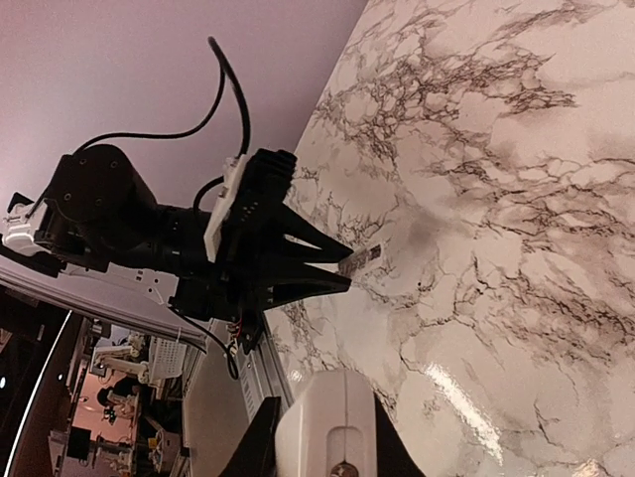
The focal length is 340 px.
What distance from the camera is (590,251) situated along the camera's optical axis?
0.486ft

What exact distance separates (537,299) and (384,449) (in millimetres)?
161

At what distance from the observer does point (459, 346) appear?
214 mm

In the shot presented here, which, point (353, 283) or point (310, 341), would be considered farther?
point (310, 341)

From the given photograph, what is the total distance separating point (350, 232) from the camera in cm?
39.3

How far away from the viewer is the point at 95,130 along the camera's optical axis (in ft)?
1.982

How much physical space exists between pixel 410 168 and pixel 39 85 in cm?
75.4

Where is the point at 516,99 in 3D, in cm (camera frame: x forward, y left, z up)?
(22.5, -16.5, 10.9)

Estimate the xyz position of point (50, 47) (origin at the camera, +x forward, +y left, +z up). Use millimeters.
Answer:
(503, 553, 402)

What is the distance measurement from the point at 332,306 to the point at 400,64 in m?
0.325

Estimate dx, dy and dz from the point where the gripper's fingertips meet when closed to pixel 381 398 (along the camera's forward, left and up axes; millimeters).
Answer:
(167, -58, -85)

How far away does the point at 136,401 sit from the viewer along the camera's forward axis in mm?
2946

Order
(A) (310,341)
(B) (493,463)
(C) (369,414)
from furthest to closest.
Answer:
(A) (310,341), (B) (493,463), (C) (369,414)

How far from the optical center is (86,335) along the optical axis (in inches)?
35.61

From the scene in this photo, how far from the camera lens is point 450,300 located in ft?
0.770

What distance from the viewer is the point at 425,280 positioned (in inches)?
10.49

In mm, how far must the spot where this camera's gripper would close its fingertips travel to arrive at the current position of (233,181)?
128

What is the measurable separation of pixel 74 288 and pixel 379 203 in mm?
768

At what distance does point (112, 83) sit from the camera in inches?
22.92

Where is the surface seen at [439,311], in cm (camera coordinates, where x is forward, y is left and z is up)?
(24.2, -9.8, -5.7)

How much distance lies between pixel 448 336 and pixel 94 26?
2.645ft

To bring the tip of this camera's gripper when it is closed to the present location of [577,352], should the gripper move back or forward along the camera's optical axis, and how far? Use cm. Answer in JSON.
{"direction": "forward", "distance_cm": 4.4}

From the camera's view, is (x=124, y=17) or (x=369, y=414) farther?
(x=124, y=17)

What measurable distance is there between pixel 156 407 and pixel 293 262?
11.992ft

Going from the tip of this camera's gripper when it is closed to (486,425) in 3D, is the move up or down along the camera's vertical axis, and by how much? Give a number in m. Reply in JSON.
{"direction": "down", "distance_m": 0.066}

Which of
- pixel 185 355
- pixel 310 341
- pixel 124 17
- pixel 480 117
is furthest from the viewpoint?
pixel 185 355
